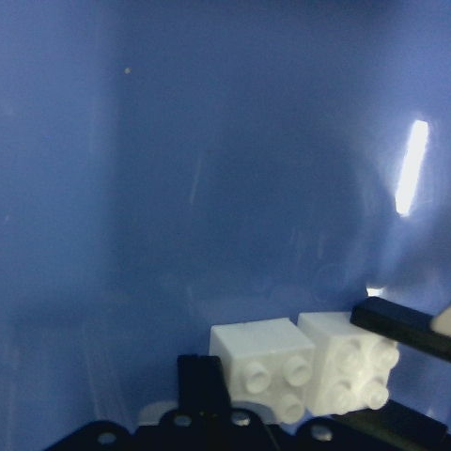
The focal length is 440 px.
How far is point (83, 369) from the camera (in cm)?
15.1
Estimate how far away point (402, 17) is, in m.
0.143
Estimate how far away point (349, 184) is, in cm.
15.8
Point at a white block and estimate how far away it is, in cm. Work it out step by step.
Pixel: (354, 359)
Opposite edges: (345, 311), (355, 409)
Span in the image = √((355 − 345)² + (409 − 311)²) = 99 px
True span ≈ 3.6 cm
Depth = focal length × true span / span in the image = 440 × 3.6 / 99 = 16.0 cm
